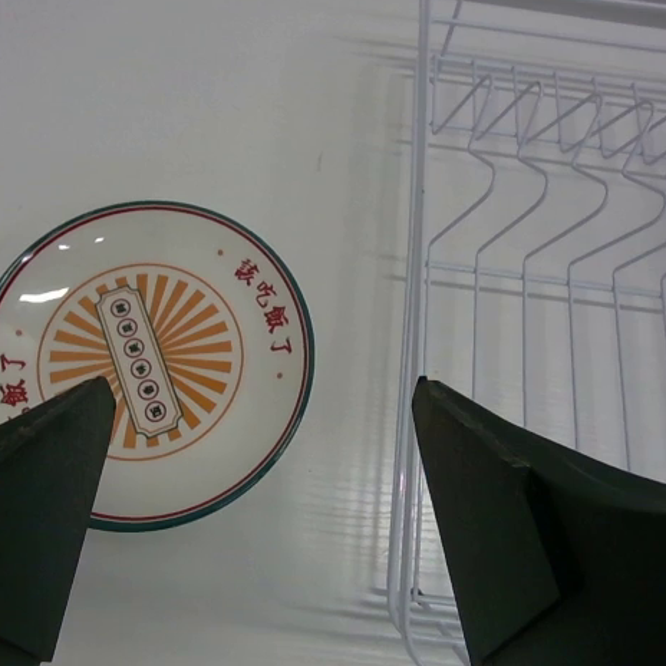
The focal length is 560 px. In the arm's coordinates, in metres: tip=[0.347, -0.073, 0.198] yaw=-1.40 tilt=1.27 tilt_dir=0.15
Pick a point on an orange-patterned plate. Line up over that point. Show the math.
Orange-patterned plate: pixel (160, 297)
Going straight down, the gripper lands at: (250, 480)
Gap right in the image ≈ -0.059 m
Gap up in the image ≈ 0.115 m
Image right, in the arm's axes = (cos(yaw), sin(yaw)) = (cos(-1.40), sin(-1.40)) = (0.170, -0.985)
Image up, in the arm's axes = (-sin(yaw), cos(yaw)) = (0.985, 0.170)
Move = gap right · image right + gap up · image up = -0.059 · (0.170, -0.985) + 0.115 · (0.985, 0.170) = (0.103, 0.078) m
Goal = tip + move = (0.347, -0.073) + (0.103, 0.078) = (0.450, 0.005) m
Distance to move = √(0.103² + 0.078²) = 0.129 m
Lined up already (within 0.02 m)? 0.129 ≥ 0.02, so no
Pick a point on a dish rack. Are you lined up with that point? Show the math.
Dish rack: pixel (571, 294)
Going straight down, the gripper lands at: (250, 480)
Gap right in the image ≈ 0.215 m
Gap up in the image ≈ 0.123 m
Image right, in the arm's axes = (cos(yaw), sin(yaw)) = (cos(-1.40), sin(-1.40)) = (0.170, -0.985)
Image up, in the arm's axes = (-sin(yaw), cos(yaw)) = (0.985, 0.170)
Move = gap right · image right + gap up · image up = 0.215 · (0.170, -0.985) + 0.123 · (0.985, 0.170) = (0.158, -0.191) m
Goal = tip + move = (0.347, -0.073) + (0.158, -0.191) = (0.505, -0.264) m
Distance to move = √(0.158² + (-0.191)²) = 0.248 m
Lined up (within 0.02 m)? 0.248 ≥ 0.02, so no
